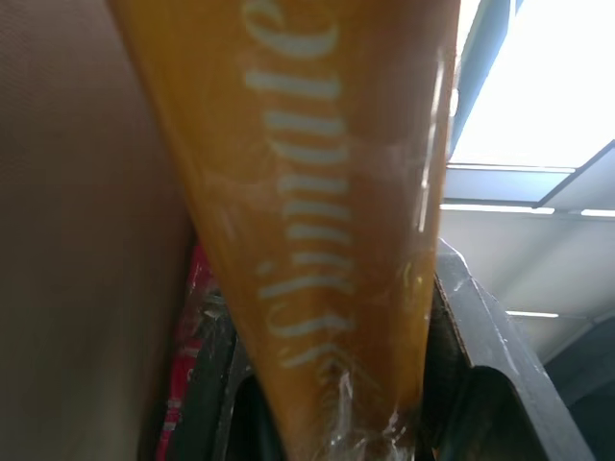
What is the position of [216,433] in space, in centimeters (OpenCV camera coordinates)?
(-1.4, 3.0, 5.7)

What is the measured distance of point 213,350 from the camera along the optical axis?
0.067m

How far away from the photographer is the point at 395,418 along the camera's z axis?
62mm

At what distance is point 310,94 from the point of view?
0.167 ft

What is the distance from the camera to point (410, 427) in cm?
6.1

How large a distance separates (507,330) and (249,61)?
56 millimetres

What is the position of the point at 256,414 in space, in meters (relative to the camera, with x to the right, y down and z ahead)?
(-0.009, 0.030, 0.063)

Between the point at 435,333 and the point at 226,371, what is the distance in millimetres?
36

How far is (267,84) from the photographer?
0.165 ft

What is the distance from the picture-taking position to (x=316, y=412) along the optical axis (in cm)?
6.3

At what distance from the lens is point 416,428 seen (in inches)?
2.41

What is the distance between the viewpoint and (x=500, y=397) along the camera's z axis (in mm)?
55

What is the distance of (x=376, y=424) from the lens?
63 millimetres

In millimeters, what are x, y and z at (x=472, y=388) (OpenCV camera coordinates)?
(25, 24, 57)

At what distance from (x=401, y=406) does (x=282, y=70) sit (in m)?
0.055

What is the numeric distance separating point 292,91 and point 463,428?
58 millimetres
